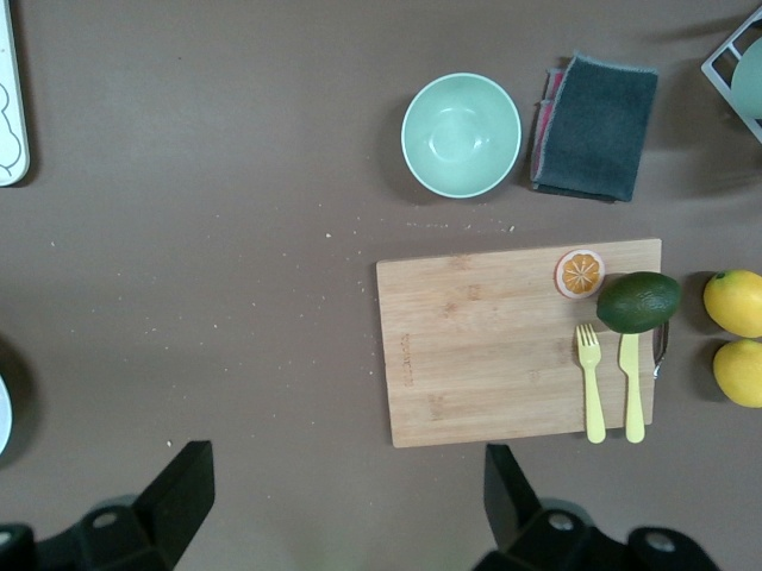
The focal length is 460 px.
Question: Are my finger tips less than 0.6m off from the orange slice at (580, 270)? Answer in JSON.
Answer: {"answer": true}

Question: Could you estimate how far the wooden cutting board at (480, 342) is from the fingertips of the gripper (metres)? Answer in JSON.
Answer: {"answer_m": 0.406}

